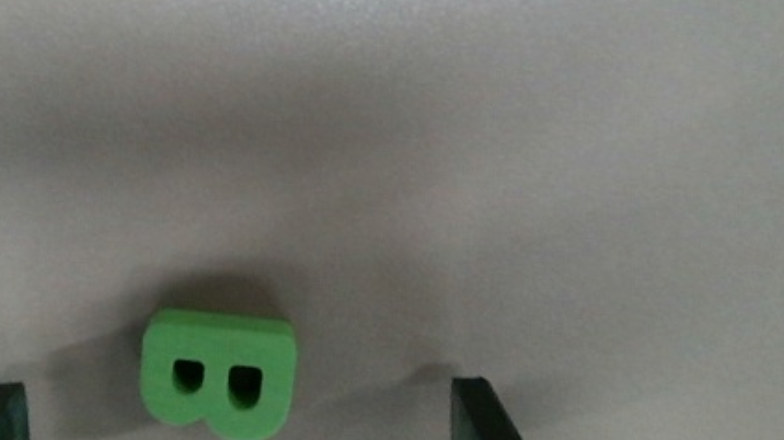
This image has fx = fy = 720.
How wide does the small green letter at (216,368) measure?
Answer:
About 3.0 centimeters.
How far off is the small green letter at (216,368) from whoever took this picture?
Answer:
Maybe 14.4 centimeters.
